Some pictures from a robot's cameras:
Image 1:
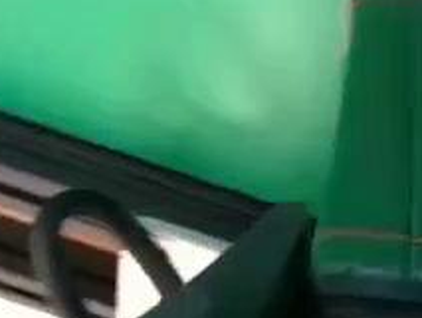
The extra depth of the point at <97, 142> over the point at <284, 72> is 4.3 cm.
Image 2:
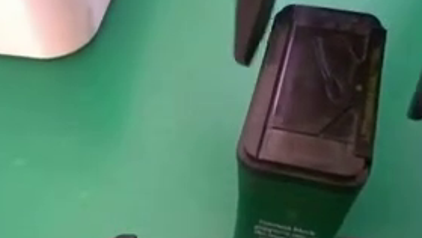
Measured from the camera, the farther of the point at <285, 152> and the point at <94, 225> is the point at <94, 225>.
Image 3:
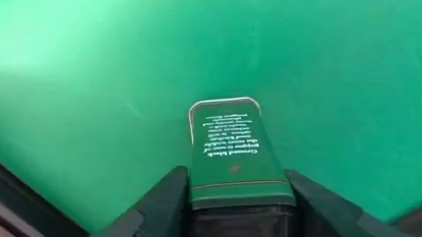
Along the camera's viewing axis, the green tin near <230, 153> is 9.9 cm out.
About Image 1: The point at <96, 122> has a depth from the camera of 20.3 cm.
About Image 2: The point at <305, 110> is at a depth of 12.5 cm.
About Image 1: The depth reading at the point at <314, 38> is 15.6 cm.
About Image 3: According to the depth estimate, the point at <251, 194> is 7.7 cm from the camera.
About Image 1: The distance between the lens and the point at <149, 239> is 20.2 cm.
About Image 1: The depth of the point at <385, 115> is 9.8 cm.
